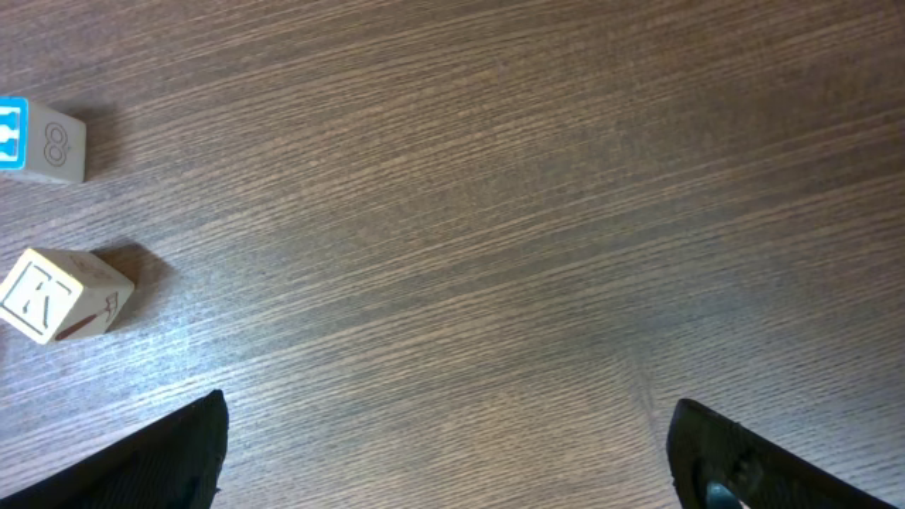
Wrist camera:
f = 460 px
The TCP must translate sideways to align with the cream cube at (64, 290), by 15.7 centimetres left.
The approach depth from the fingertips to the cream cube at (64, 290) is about 8.9 centimetres.
